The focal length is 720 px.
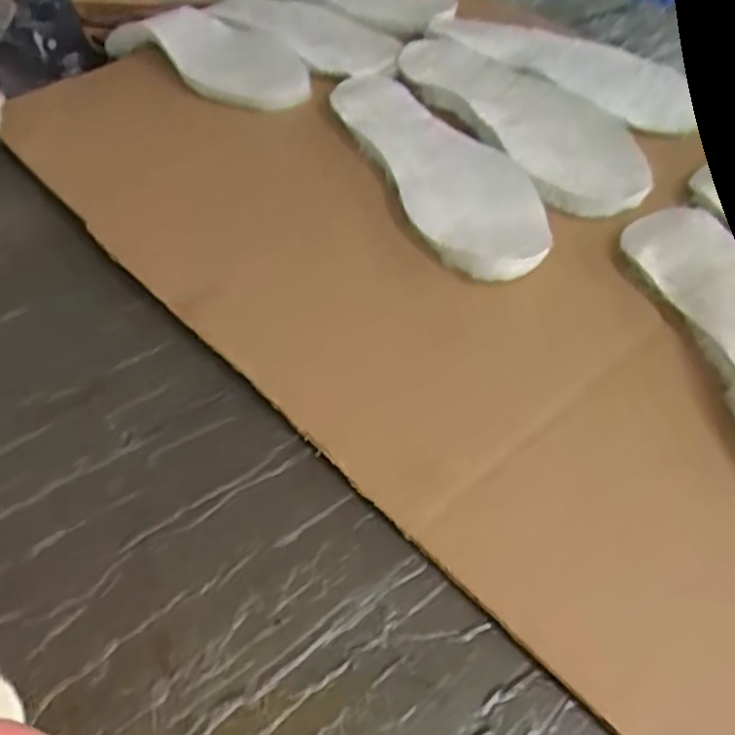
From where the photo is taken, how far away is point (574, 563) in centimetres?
37.2

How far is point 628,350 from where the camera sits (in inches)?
17.80

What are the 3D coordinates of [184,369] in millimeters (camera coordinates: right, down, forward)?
(-119, 2, 470)

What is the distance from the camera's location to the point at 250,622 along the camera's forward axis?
1.152 ft

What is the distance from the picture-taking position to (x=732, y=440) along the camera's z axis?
0.403 meters

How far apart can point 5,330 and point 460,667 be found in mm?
368

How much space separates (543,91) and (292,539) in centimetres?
44.3

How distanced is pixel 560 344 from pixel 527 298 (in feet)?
0.145

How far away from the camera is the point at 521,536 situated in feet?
1.255

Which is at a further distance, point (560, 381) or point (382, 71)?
point (382, 71)

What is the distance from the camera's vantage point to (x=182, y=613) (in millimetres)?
353

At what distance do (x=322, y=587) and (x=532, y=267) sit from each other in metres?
0.258

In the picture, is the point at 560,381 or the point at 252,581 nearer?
the point at 252,581

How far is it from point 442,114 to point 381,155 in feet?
0.281

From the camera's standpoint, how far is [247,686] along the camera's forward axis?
33.1cm

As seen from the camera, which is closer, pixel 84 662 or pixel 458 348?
pixel 84 662

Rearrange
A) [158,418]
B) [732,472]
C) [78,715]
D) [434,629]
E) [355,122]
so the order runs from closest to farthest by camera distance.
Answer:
[78,715], [434,629], [732,472], [158,418], [355,122]

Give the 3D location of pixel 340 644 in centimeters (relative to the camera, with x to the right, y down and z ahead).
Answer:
(-1.3, 13.3, 34.7)

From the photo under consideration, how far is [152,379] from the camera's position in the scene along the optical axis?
0.464m

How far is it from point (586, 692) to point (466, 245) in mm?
297

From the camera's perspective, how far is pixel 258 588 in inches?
14.29

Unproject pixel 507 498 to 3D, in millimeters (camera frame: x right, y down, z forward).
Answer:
(77, 72, 396)

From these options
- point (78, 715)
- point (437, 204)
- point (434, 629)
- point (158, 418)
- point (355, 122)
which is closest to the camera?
point (78, 715)
